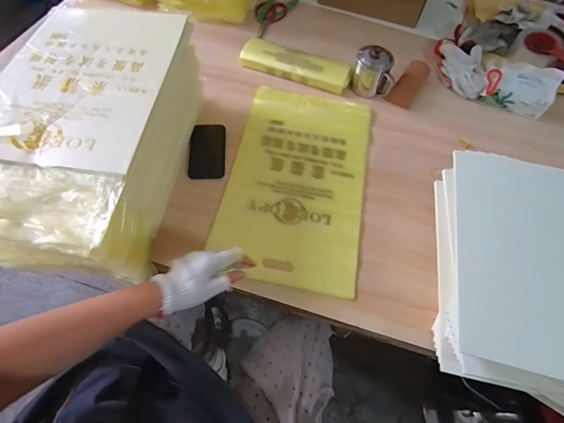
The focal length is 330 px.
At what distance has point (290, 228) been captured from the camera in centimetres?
68.5

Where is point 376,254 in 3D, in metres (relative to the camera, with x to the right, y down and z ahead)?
(0.194, 0.087, 0.682)

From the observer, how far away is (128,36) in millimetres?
614

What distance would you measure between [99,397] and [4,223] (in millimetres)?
279

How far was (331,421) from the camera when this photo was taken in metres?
1.36

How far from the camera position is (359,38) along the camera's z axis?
1069mm

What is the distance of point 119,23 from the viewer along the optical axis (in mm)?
624

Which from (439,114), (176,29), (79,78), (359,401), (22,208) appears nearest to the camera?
(22,208)

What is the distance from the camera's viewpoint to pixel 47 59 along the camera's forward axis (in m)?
0.58

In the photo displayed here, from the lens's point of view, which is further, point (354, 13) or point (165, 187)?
point (354, 13)

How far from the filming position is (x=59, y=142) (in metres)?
0.49

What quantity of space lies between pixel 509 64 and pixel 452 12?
0.45m

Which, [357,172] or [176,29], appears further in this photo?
[357,172]

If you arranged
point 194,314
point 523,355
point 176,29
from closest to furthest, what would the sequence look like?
point 523,355 → point 176,29 → point 194,314

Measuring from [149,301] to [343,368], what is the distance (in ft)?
3.97

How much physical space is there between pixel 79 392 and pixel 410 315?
1.839 feet

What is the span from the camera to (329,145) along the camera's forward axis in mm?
808

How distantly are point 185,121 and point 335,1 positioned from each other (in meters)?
0.75

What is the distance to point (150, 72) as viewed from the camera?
22.77 inches

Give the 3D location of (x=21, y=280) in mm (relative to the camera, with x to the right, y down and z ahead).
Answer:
(-1162, 307, 1484)

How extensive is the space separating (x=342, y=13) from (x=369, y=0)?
9.4 centimetres

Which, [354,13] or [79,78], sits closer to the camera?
[79,78]

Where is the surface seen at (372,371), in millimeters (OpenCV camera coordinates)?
(386, 684, 1425)
